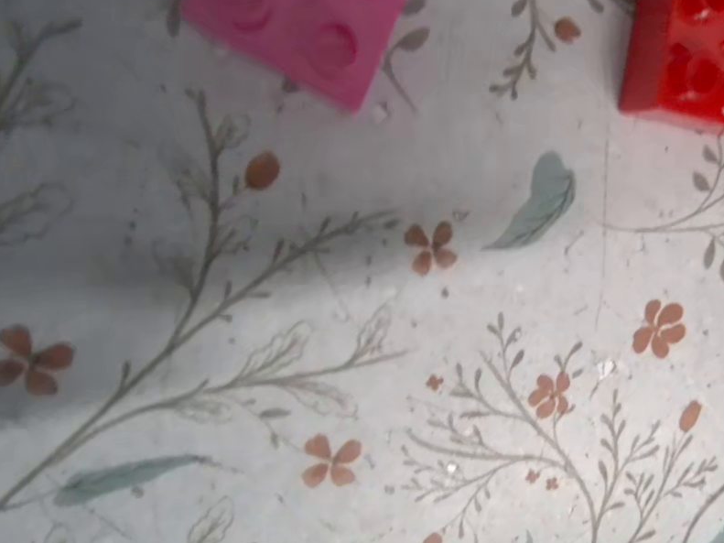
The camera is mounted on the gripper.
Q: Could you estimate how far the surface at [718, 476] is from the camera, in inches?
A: 6.5
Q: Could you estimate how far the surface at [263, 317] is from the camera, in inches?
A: 5.8
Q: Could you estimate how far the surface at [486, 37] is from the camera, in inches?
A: 5.6
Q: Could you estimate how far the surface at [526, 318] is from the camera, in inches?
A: 6.0
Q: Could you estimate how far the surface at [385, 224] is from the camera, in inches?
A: 5.8
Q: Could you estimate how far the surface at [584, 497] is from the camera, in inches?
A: 6.3
